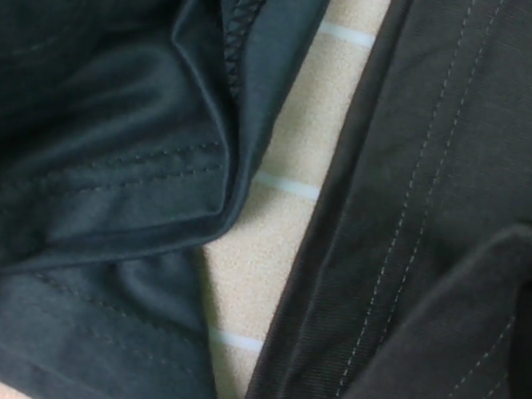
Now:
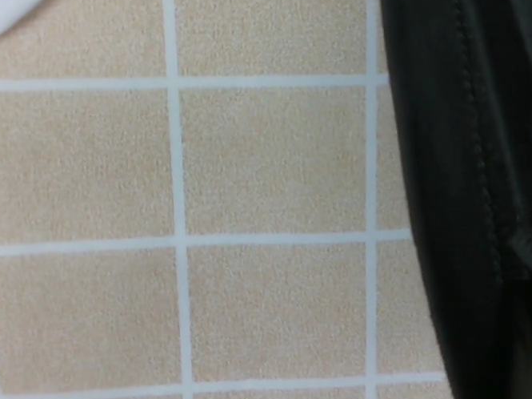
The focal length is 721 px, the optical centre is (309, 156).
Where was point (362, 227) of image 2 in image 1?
out of view
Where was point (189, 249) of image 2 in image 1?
out of view
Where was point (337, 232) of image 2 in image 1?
out of view
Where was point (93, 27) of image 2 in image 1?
out of view
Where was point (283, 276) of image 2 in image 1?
out of view
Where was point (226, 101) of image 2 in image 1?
out of view
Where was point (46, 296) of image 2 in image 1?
out of view
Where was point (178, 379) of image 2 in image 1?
out of view
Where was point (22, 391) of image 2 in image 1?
out of view
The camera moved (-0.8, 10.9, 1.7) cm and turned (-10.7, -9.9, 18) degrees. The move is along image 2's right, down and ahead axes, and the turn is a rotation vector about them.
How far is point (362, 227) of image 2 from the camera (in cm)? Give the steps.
Same point in image 1: out of view, so can't triangulate
Estimated depth ~ 18.2 cm
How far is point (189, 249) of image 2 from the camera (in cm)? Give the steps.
Same point in image 1: out of view, so can't triangulate
Estimated depth ~ 17.9 cm
